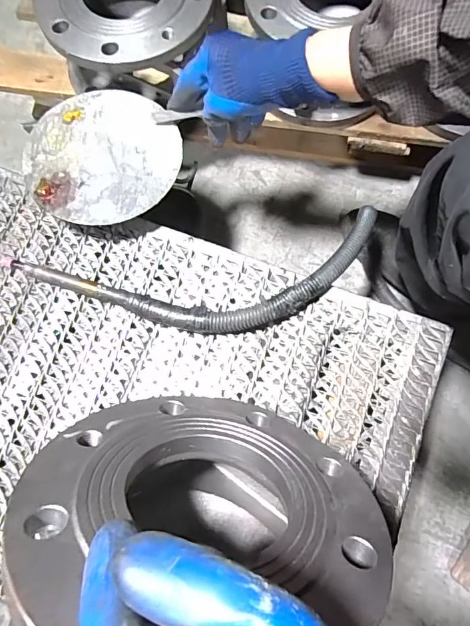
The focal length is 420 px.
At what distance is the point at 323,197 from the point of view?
706 mm

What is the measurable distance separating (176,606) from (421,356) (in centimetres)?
34.9

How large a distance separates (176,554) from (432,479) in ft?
1.760

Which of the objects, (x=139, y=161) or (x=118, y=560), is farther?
(x=139, y=161)

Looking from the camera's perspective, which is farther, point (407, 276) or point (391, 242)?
point (391, 242)

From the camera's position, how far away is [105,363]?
1.439 feet

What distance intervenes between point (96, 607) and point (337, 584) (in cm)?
11.5

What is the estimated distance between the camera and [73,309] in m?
0.456

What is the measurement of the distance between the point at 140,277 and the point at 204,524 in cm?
25.6

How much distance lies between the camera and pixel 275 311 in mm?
416

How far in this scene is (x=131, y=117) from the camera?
18.18 inches

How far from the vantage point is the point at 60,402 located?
0.430 meters

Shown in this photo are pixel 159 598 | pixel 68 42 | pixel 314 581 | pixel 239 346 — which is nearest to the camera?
pixel 159 598

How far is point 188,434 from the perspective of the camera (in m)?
0.301

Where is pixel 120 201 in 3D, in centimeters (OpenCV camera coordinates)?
(-11.8, -11.6, 43.5)

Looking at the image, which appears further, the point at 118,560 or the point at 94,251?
the point at 94,251

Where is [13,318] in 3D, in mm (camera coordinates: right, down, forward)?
(-236, 5, 454)

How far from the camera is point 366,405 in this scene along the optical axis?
0.415 meters

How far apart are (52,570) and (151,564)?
0.074 metres

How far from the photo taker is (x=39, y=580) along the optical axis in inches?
7.53

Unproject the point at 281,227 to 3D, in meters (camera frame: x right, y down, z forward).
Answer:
(0.079, -0.143, 0.689)

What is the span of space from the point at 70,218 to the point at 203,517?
1.025ft

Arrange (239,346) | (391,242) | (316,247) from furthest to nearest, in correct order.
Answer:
(316,247) → (391,242) → (239,346)
